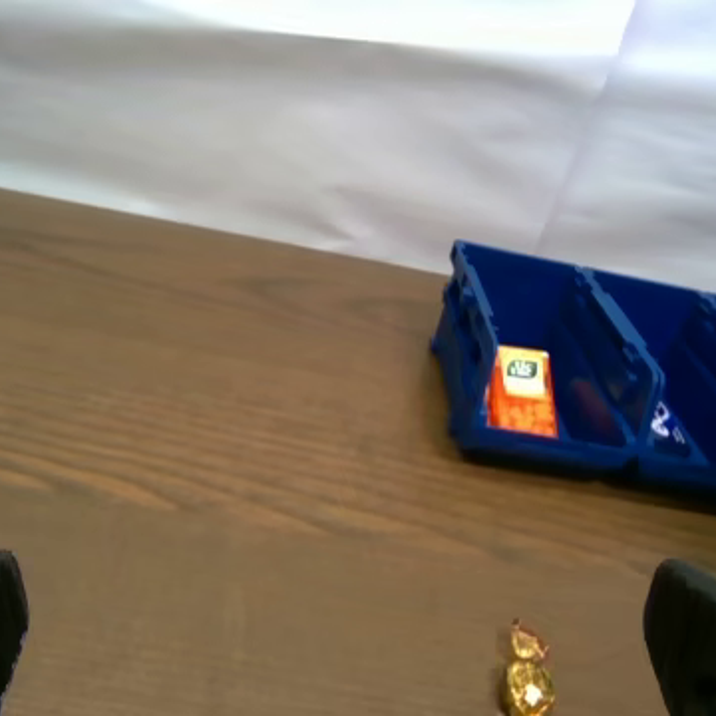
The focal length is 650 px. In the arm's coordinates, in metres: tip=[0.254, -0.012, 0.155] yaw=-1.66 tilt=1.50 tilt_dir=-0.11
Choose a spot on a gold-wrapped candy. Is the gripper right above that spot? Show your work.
Gold-wrapped candy: at (528, 683)
Where the gripper would land: below the picture
Gap right in the picture ~ 0.111 m
Gap up in the picture ~ 0.096 m
Picture right, in the arm's axes = (cos(yaw), sin(yaw)) = (cos(-1.66), sin(-1.66)) = (-0.089, -0.996)
Picture up, in the arm's axes = (-sin(yaw), cos(yaw)) = (0.996, -0.089)
Move = gap right * picture right + gap up * picture up = 0.111 * (-0.089, -0.996) + 0.096 * (0.996, -0.089) = (0.086, -0.119) m
Goal = tip + move = (0.254, -0.012) + (0.086, -0.119) = (0.340, -0.131) m
Distance to move = sqrt(0.086**2 + (-0.119)**2) = 0.147 m
Lined up (within 0.02 m)? 0.147 >= 0.02, so no
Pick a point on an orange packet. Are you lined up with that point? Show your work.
Orange packet: at (520, 404)
Where the gripper would land: below the picture
Gap right in the picture ~ 0.129 m
Gap up in the picture ~ 0.259 m
Picture right, in the arm's axes = (cos(yaw), sin(yaw)) = (cos(-1.66), sin(-1.66)) = (-0.089, -0.996)
Picture up, in the arm's axes = (-sin(yaw), cos(yaw)) = (0.996, -0.089)
Move = gap right * picture right + gap up * picture up = 0.129 * (-0.089, -0.996) + 0.259 * (0.996, -0.089) = (0.246, -0.152) m
Goal = tip + move = (0.254, -0.012) + (0.246, -0.152) = (0.500, -0.164) m
Distance to move = sqrt(0.246**2 + (-0.152)**2) = 0.289 m
Lined up (within 0.02 m)? 0.289 >= 0.02, so no
